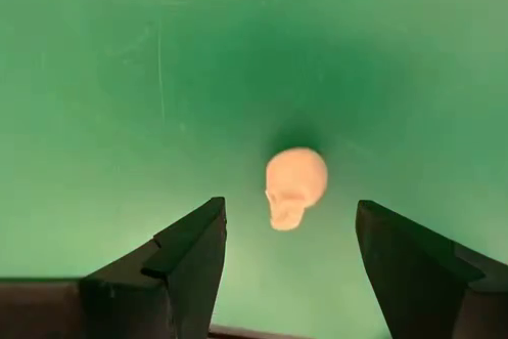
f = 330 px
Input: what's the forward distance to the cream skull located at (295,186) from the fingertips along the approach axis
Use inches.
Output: 0.4 in
